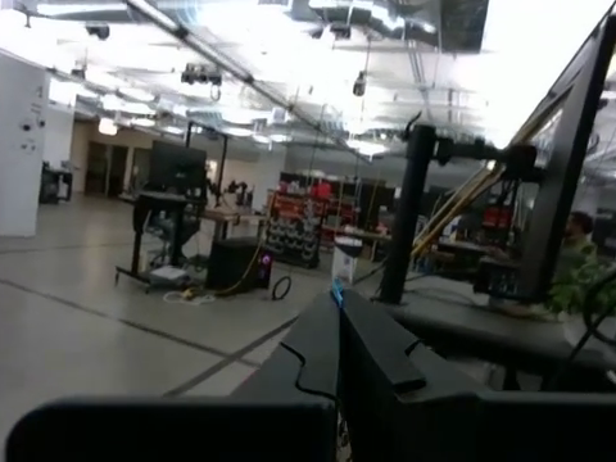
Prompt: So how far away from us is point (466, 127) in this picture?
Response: 5.699 m

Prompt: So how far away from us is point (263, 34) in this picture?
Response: 4.843 m

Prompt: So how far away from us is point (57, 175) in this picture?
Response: 6.201 m

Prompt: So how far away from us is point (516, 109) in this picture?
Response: 5.336 m

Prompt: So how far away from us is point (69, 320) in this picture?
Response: 3.027 m

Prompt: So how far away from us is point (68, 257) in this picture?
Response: 4.713 m

